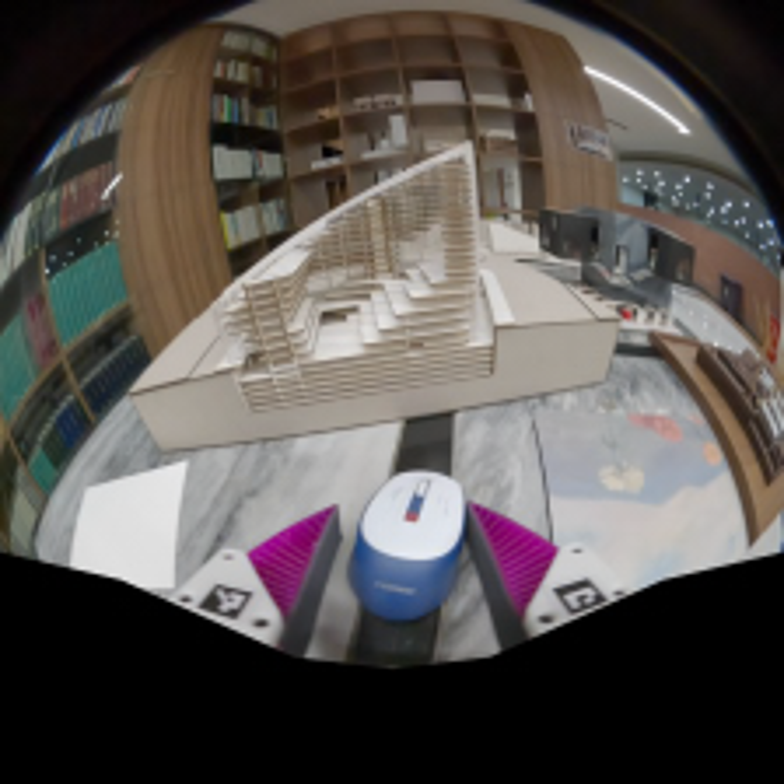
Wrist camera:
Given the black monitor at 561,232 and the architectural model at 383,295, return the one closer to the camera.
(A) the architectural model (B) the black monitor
(A)
